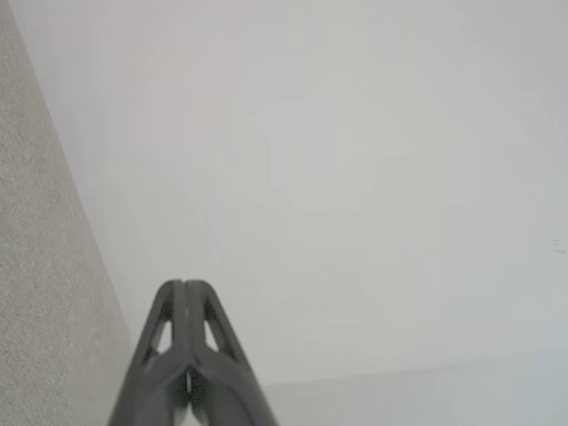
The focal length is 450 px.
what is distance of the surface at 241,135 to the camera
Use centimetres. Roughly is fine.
58
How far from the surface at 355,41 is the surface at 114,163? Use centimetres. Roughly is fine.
33
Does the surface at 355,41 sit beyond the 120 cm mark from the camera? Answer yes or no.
no
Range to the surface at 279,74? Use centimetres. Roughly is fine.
55
